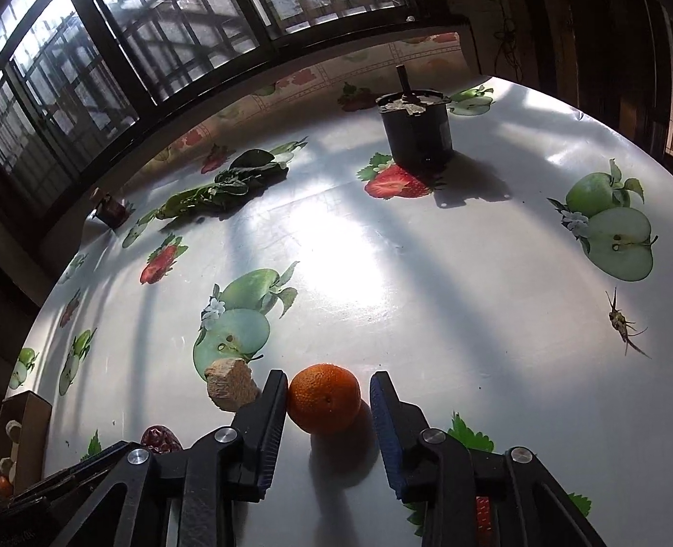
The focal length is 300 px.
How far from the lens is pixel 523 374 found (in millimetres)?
108

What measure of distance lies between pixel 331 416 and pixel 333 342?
0.174ft

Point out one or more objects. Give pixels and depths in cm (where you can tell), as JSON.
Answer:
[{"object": "insect", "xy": [622, 323]}, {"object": "small orange", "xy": [326, 398], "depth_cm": 10.4}, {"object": "black pot", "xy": [416, 126], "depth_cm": 21.0}, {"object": "cardboard box", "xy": [23, 432]}]

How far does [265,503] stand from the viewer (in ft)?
0.340

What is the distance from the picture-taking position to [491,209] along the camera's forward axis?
181 mm

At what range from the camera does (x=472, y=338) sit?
129 millimetres

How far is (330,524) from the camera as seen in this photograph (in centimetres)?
9.1

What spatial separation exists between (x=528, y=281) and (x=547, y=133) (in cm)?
17.3

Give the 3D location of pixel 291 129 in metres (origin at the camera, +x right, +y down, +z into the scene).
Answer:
(-0.069, -0.229, 0.430)

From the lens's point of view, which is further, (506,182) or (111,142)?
(111,142)

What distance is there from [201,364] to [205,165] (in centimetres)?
42.3

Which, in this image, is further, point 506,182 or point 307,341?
point 506,182

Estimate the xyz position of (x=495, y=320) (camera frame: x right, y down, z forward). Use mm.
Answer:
(79, 21, 130)

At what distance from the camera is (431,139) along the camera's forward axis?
216 mm

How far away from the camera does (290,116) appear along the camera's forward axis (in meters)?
0.451

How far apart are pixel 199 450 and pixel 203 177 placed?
1.523 ft

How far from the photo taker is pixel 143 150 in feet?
3.337

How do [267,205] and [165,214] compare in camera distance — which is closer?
[267,205]
